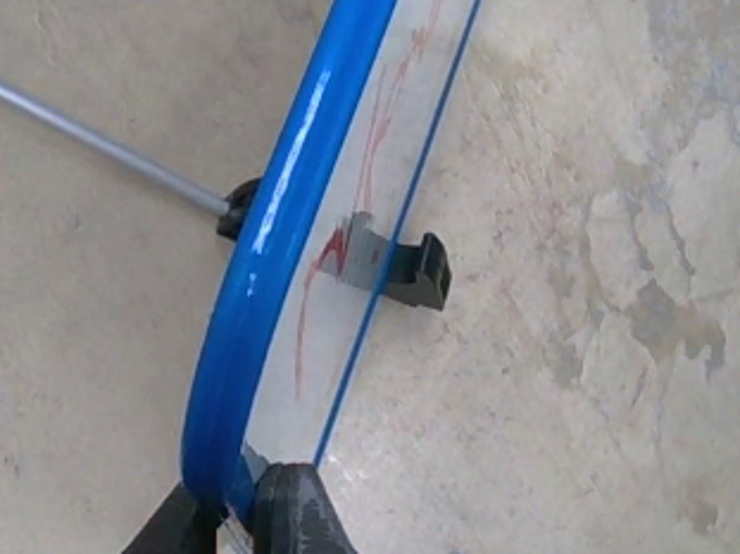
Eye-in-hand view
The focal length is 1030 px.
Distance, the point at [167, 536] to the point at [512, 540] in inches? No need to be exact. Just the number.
10
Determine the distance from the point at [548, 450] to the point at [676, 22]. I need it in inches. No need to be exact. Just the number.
7
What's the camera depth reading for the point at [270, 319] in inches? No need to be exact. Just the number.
4
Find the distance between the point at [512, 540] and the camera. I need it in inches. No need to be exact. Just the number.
13
